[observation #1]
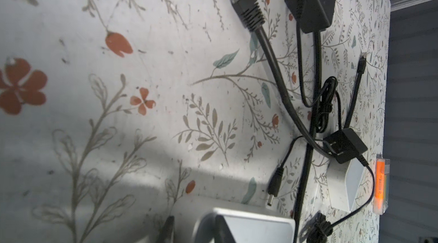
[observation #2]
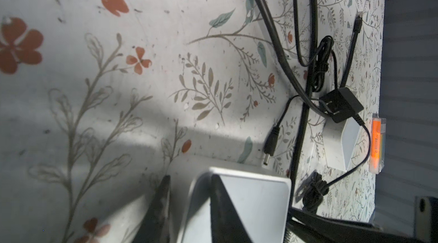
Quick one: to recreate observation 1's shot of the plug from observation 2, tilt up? yes
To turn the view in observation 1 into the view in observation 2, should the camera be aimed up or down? down
